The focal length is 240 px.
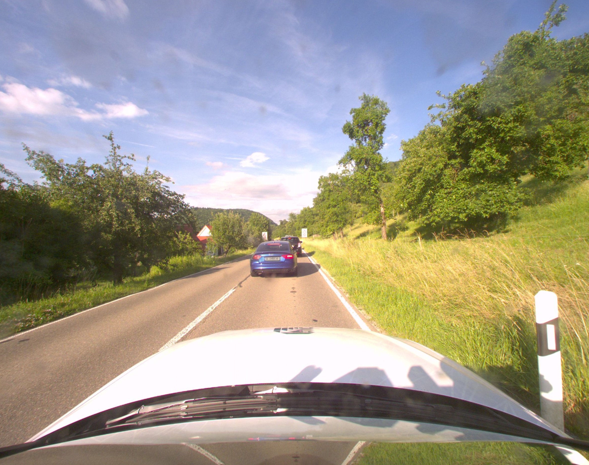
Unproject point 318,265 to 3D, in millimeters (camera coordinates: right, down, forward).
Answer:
(1277, 1733, 12880)

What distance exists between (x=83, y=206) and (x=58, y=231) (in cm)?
446

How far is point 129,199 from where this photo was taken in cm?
1227

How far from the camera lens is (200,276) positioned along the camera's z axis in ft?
34.4

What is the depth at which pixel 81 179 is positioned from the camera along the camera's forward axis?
11930 mm

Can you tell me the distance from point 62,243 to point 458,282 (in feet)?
42.8

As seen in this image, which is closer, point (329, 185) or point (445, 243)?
point (445, 243)

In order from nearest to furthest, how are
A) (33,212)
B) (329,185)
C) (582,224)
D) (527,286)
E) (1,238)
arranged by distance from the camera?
(527,286), (1,238), (33,212), (582,224), (329,185)

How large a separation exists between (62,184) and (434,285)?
14100 millimetres

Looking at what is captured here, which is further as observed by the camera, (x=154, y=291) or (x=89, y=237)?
(x=89, y=237)

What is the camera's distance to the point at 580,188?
1213 cm

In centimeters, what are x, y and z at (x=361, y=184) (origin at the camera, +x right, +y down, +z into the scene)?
(431, -308, 1585)

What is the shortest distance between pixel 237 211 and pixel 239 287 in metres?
27.3

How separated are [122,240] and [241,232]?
21.5 meters

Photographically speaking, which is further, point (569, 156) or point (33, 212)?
point (569, 156)

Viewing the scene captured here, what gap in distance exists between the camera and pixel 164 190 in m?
14.4

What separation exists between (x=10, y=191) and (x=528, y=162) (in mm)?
19325

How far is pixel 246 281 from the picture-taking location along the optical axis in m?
8.42

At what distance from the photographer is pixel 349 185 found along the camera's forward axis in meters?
16.1

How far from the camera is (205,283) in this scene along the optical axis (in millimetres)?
8331

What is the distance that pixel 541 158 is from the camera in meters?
9.69

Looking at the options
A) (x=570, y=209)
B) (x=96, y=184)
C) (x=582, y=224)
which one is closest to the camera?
(x=582, y=224)

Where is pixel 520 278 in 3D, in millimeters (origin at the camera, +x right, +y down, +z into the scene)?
(3734, 751, 4075)
